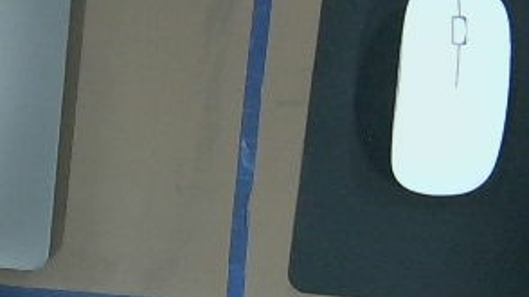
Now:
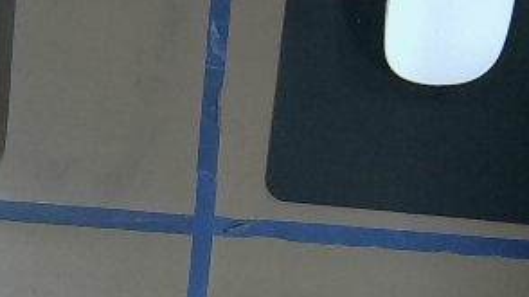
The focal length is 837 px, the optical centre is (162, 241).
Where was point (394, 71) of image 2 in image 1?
[400, 182]
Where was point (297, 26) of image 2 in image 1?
[316, 143]
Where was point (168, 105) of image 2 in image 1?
[203, 209]
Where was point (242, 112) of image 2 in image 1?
[267, 216]
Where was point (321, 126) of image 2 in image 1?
[336, 229]
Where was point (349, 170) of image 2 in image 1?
[362, 267]
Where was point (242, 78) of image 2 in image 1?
[267, 187]
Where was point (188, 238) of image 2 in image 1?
out of view
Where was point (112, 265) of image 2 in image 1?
out of view
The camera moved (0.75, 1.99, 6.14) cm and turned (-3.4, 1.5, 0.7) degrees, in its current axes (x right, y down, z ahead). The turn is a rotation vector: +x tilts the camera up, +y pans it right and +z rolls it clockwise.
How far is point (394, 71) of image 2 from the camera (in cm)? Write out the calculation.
Match in image 1: (400, 182)
Lens distortion: small
Without the rotation = (400, 182) rotated by (3.4, -1.5, -0.7) degrees = (377, 130)
Shift in y = 130 - 71 = 59 px
Pixels from centre = 130 - 241 = -111 px
Depth = (focal length × move down - pixels from centre × move ahead) / shift = (837 × 1.99 - (-111) × 6.14) / 59 = (1665.63 - (-681.54)) / 59 = 2347.17 / 59 = 39.8 cm
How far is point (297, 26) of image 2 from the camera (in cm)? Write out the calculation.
Match in image 1: (316, 143)
Lens distortion: small
Without the rotation = (316, 143) rotated by (3.4, -1.5, -0.7) degrees = (293, 91)
Shift in y = 91 - 26 = 65 px
Pixels from centre = 91 - 241 = -150 px
Depth = (focal length × move down - pixels from centre × move ahead) / shift = (837 × 1.99 - (-150) × 6.14) / 65 = (1665.63 - (-921)) / 65 = 2586.63 / 65 = 39.8 cm
